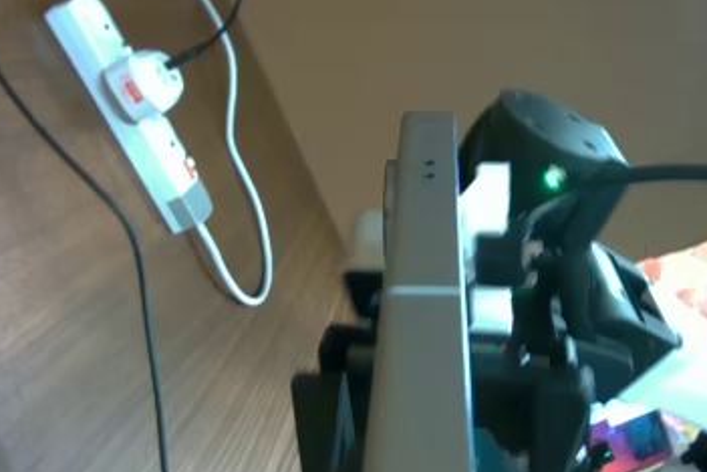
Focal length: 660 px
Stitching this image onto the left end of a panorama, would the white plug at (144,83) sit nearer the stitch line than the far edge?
no
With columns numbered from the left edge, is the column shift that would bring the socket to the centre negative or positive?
positive
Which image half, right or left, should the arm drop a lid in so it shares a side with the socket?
left
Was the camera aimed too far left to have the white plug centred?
no
